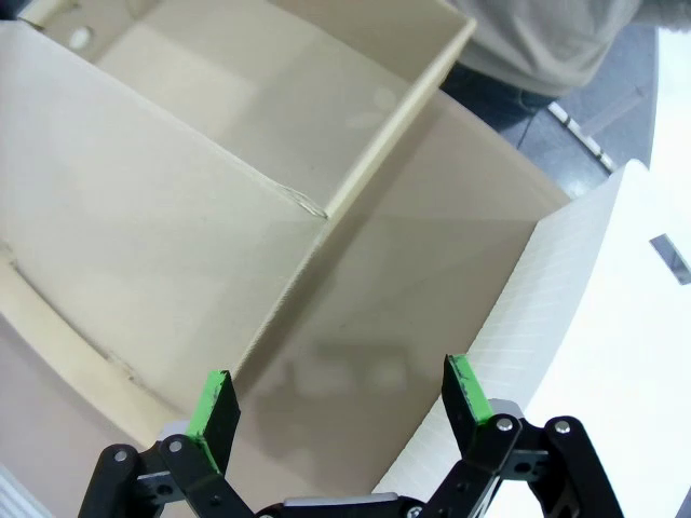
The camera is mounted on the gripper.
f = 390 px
Q1. How far apart are pixel column 13, row 266 and pixel column 178, row 412 in real space, point to point, in cm?
A1. 22.2 centimeters

Q2. Tell me the distance from the viewpoint to pixel column 316, row 84. In cm, please.
A2. 35.1 centimeters

Q3. Calculate the distance from pixel column 631, row 266 to pixel column 534, row 15. In cm, please.
A3. 32.0 centimeters

Q4. Is pixel column 178, row 412 or is pixel column 534, row 15 the farther one from the camera?
A4. pixel column 534, row 15

Q5. What's the camera depth reading for pixel column 328, row 297, in cm?
A5. 32.5 centimeters

Q6. hey which is further back, pixel column 13, row 266 or pixel column 631, row 266
A6. pixel column 631, row 266

